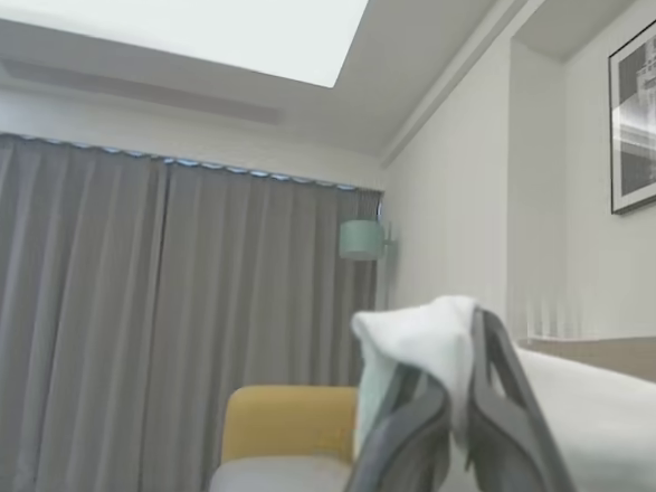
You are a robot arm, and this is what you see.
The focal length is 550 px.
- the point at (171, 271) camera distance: 371 cm
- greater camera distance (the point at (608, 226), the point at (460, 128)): the point at (460, 128)
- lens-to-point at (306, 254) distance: 390 cm
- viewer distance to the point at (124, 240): 371 cm
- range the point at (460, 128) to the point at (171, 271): 205 cm
